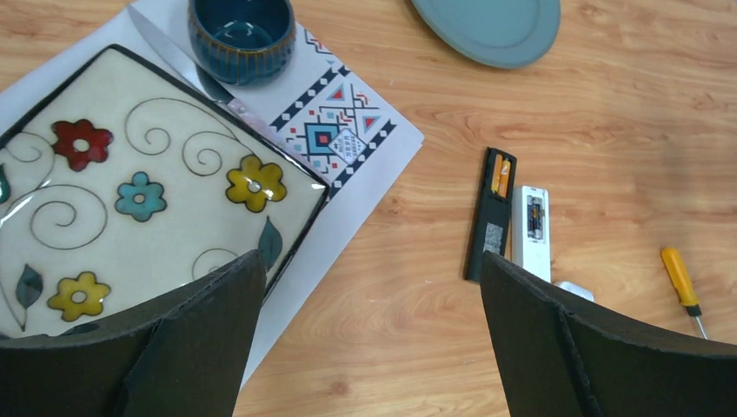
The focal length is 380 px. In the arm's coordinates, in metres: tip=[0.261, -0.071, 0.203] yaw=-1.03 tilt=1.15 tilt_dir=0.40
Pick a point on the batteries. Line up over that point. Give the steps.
Batteries: pixel (501, 174)
Going straight down, the gripper lands at: (306, 281)
Offset right in the image ≈ 0.204 m
Offset up in the image ≈ 0.120 m
Image right, in the arm's axes = (cos(yaw), sin(yaw)) = (cos(-1.03), sin(-1.03)) = (0.515, -0.857)
Image up, in the arm's axes = (-sin(yaw), cos(yaw)) = (0.857, 0.515)
Move = offset right * image right + offset up * image up = 0.204 * (0.515, -0.857) + 0.120 * (0.857, 0.515) = (0.208, -0.113) m
Goal = tip + move = (0.261, -0.071) + (0.208, -0.113) = (0.469, -0.184) m
Length of the move = sqrt(0.208^2 + (-0.113)^2) = 0.237 m
Lined up before moving (within 0.02 m)? 0.237 >= 0.02, so no
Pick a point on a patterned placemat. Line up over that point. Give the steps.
Patterned placemat: pixel (348, 139)
Going straight down, the gripper lands at: (306, 281)
Offset right in the image ≈ 0.033 m
Offset up in the image ≈ 0.137 m
Image right, in the arm's axes = (cos(yaw), sin(yaw)) = (cos(-1.03), sin(-1.03)) = (0.515, -0.857)
Image up, in the arm's axes = (-sin(yaw), cos(yaw)) = (0.857, 0.515)
Move = offset right * image right + offset up * image up = 0.033 * (0.515, -0.857) + 0.137 * (0.857, 0.515) = (0.134, 0.042) m
Goal = tip + move = (0.261, -0.071) + (0.134, 0.042) = (0.395, -0.029) m
Length of the move = sqrt(0.134^2 + 0.042^2) = 0.140 m
Lined up before moving (within 0.02 m)? 0.140 >= 0.02, so no
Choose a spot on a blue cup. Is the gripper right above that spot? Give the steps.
Blue cup: pixel (242, 35)
Going straight down, the gripper lands at: (306, 281)
Offset right in the image ≈ -0.072 m
Offset up in the image ≈ 0.214 m
Image right, in the arm's axes = (cos(yaw), sin(yaw)) = (cos(-1.03), sin(-1.03)) = (0.515, -0.857)
Image up, in the arm's axes = (-sin(yaw), cos(yaw)) = (0.857, 0.515)
Move = offset right * image right + offset up * image up = -0.072 * (0.515, -0.857) + 0.214 * (0.857, 0.515) = (0.146, 0.172) m
Goal = tip + move = (0.261, -0.071) + (0.146, 0.172) = (0.407, 0.101) m
Length of the move = sqrt(0.146^2 + 0.172^2) = 0.226 m
Lined up (within 0.02 m)? 0.226 >= 0.02, so no
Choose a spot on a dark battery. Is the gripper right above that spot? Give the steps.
Dark battery: pixel (534, 217)
Going straight down, the gripper lands at: (306, 281)
Offset right in the image ≈ 0.238 m
Offset up in the image ≈ 0.073 m
Image right, in the arm's axes = (cos(yaw), sin(yaw)) = (cos(-1.03), sin(-1.03)) = (0.515, -0.857)
Image up, in the arm's axes = (-sin(yaw), cos(yaw)) = (0.857, 0.515)
Move = offset right * image right + offset up * image up = 0.238 * (0.515, -0.857) + 0.073 * (0.857, 0.515) = (0.185, -0.166) m
Goal = tip + move = (0.261, -0.071) + (0.185, -0.166) = (0.446, -0.237) m
Length of the move = sqrt(0.185^2 + (-0.166)^2) = 0.249 m
Lined up (within 0.02 m)? 0.249 >= 0.02, so no
